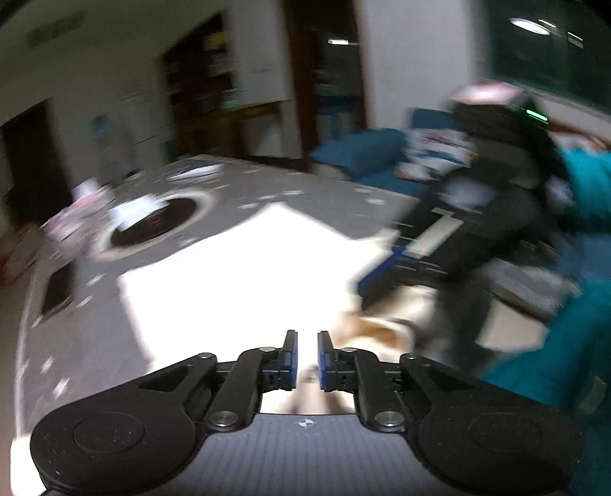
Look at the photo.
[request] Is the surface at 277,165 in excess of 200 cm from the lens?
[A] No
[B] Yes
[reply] B
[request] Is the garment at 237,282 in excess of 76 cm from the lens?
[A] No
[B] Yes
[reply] A
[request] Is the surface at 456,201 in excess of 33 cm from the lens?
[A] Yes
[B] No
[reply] B
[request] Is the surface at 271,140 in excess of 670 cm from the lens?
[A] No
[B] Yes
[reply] A
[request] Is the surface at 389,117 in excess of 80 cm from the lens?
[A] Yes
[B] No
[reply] A
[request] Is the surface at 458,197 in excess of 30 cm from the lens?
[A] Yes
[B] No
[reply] B
